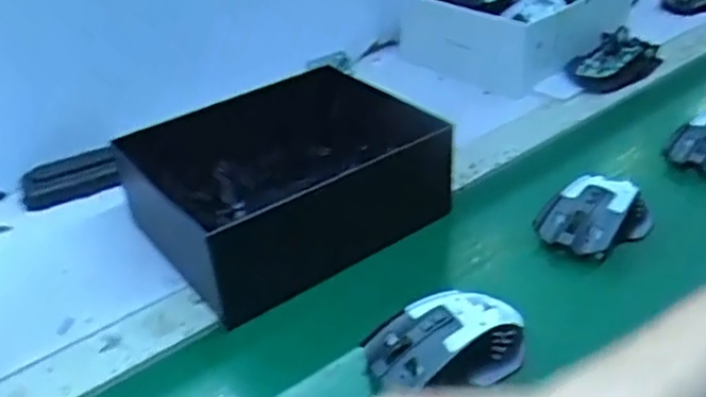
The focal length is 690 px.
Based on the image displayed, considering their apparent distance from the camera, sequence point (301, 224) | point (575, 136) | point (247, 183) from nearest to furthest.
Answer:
point (301, 224), point (247, 183), point (575, 136)

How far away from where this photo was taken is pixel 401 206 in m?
0.560

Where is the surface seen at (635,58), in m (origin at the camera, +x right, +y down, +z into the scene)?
(0.328, -0.162, 0.798)

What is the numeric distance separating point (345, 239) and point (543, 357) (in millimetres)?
192

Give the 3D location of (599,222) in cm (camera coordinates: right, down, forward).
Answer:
(19.5, 1.9, 54.5)

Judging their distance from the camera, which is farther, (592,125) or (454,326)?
(592,125)

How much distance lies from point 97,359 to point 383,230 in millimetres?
237

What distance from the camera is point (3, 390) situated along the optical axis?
46.7 centimetres

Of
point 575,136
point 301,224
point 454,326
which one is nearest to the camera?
point 454,326

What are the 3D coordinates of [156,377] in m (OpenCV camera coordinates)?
(-0.133, 0.121, 0.465)

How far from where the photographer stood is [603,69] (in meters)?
0.789

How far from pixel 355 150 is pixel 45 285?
297 millimetres

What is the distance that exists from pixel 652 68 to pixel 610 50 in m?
0.057

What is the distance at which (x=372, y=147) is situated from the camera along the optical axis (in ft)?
2.146

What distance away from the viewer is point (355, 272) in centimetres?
53.9

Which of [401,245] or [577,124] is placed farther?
[577,124]

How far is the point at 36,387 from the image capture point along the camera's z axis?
465mm

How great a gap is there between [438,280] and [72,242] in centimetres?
31.4

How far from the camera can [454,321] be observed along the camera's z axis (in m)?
0.448

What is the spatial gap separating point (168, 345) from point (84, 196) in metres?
0.228

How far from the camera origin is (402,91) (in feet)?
3.013

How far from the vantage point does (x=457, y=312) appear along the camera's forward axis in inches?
17.97

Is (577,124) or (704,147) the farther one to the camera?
(577,124)
